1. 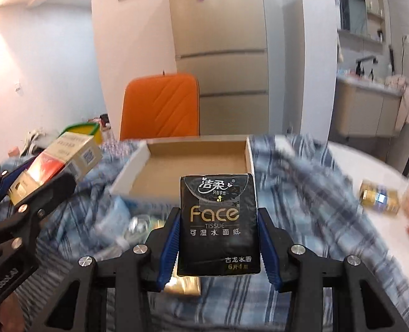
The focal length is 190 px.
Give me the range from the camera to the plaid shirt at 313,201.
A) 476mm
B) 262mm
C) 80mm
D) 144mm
B) 262mm
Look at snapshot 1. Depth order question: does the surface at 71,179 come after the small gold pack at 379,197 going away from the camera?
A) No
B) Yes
A) No
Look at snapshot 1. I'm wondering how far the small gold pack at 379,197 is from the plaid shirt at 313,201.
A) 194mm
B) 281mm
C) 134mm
C) 134mm
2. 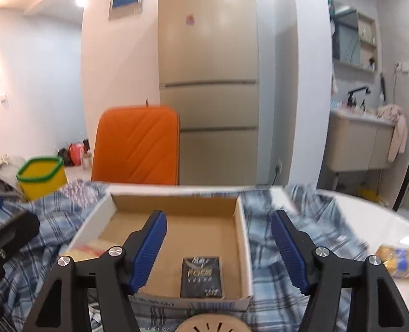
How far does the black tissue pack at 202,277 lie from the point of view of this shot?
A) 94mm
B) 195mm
B) 195mm
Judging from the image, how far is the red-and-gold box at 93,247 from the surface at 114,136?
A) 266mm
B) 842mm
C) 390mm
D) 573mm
C) 390mm
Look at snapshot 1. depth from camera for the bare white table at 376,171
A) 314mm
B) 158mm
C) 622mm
A) 314mm
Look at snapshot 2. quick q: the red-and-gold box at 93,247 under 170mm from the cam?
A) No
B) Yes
A) No
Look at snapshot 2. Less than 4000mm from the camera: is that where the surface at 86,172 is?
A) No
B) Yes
B) Yes
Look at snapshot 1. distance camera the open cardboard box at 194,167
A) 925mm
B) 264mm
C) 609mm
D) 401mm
D) 401mm
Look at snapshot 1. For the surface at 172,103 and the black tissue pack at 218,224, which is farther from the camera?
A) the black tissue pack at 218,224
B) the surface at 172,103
B) the surface at 172,103
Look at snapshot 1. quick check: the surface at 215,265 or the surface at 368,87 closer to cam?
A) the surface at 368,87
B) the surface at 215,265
B) the surface at 215,265
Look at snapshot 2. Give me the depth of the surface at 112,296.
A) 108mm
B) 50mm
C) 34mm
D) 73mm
B) 50mm
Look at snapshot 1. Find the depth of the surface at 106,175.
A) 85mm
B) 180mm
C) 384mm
C) 384mm
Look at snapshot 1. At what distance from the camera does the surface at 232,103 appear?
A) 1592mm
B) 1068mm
B) 1068mm
